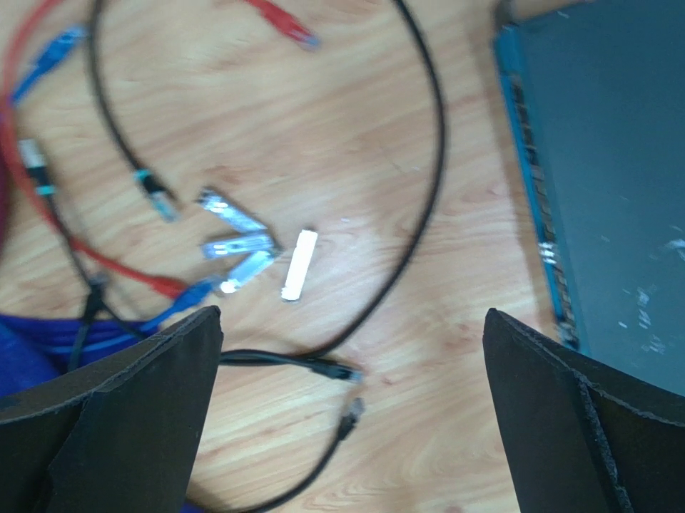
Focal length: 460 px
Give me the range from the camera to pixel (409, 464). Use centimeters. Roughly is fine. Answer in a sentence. In camera coordinates, pixel (409, 464) has a depth of 40 cm.
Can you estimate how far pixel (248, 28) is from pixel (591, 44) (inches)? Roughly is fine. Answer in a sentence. Pixel (591, 44) and pixel (248, 28) are 9 in apart.
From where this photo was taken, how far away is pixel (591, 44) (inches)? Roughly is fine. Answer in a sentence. The z-distance from the camera to pixel (591, 44) is 11 in.
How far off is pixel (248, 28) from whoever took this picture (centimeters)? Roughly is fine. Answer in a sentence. The camera is separated from pixel (248, 28) by 33 cm.
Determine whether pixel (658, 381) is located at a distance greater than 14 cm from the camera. yes
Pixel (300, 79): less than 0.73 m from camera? yes
